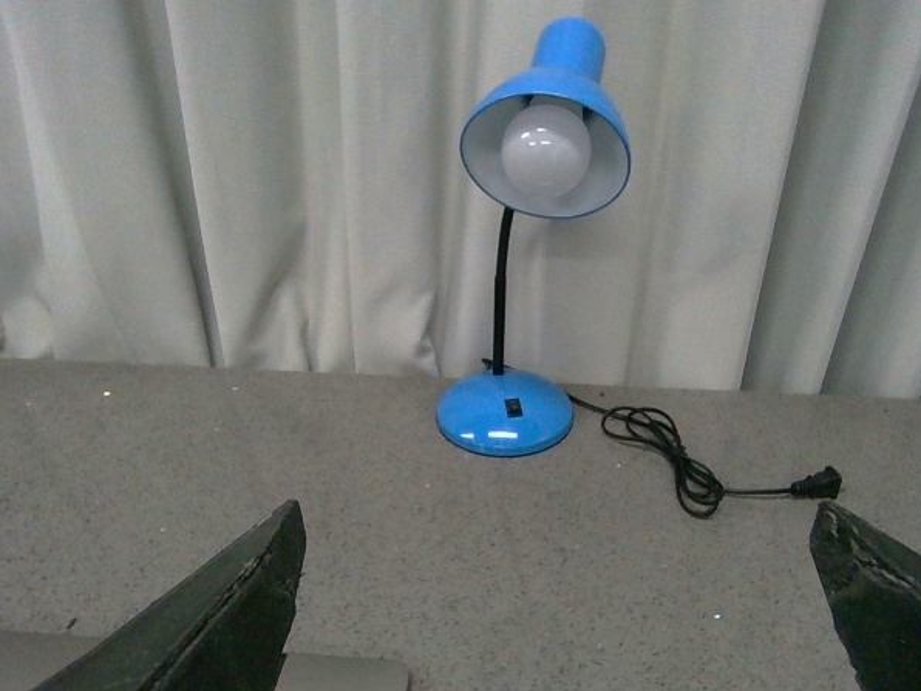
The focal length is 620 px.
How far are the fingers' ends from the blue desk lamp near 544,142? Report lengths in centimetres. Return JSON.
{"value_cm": 33.4}
